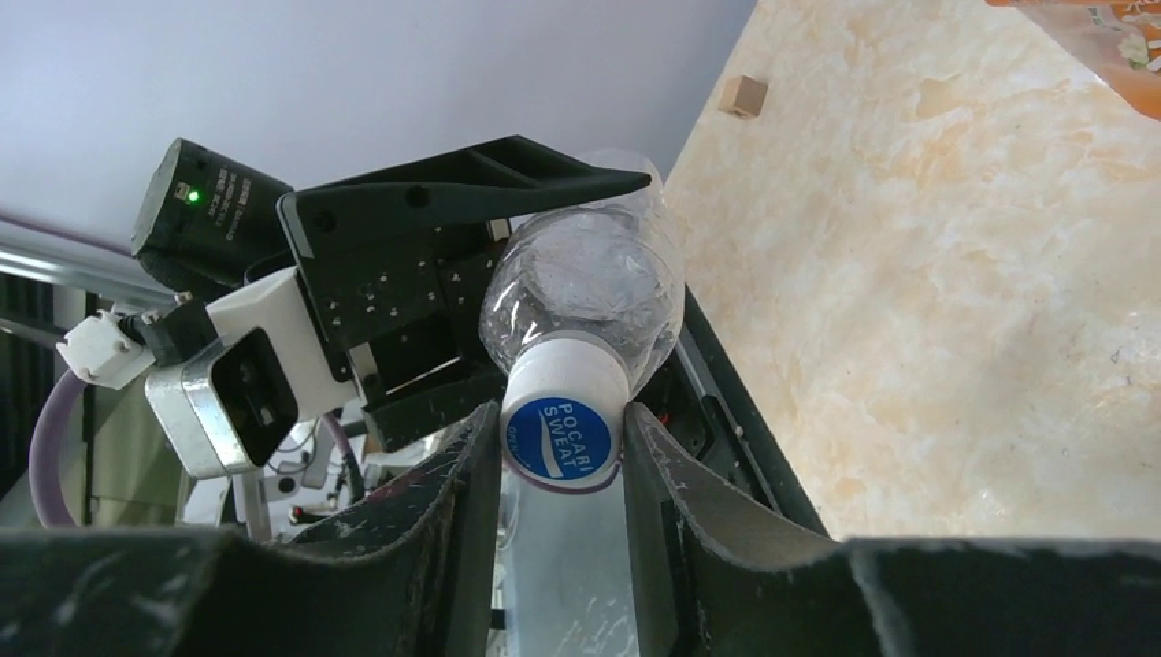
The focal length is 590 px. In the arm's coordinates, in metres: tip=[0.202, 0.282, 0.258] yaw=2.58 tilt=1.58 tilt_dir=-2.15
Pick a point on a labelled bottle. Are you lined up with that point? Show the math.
Labelled bottle: at (586, 290)
Going straight down, the gripper lands at: (1126, 567)
Gap right in the image ~ 0.010 m (as if seen from straight overhead; perspective puts the point's pixel left of the landing spot)
Gap up in the image ~ 0.035 m
Image right, in the arm's axes = (cos(yaw), sin(yaw)) = (cos(2.58), sin(2.58)) = (-0.846, 0.533)
Image up, in the arm's axes = (-sin(yaw), cos(yaw)) = (-0.533, -0.846)
Move = gap right * image right + gap up * image up = 0.010 * (-0.846, 0.533) + 0.035 * (-0.533, -0.846) = (-0.027, -0.024) m
Goal = tip + move = (0.202, 0.282) + (-0.027, -0.024) = (0.175, 0.258) m
Distance to move = sqrt((-0.027)**2 + (-0.024)**2) = 0.036 m
Lined up (within 0.02 m)? 0.036 >= 0.02, so no
